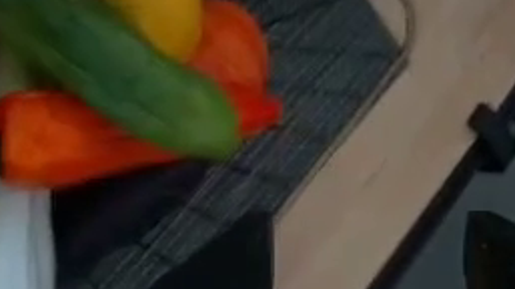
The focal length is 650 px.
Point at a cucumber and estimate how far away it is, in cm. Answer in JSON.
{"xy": [67, 35], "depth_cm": 23.1}
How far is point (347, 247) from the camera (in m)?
0.47
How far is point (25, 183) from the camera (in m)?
0.23
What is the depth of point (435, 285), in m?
0.52
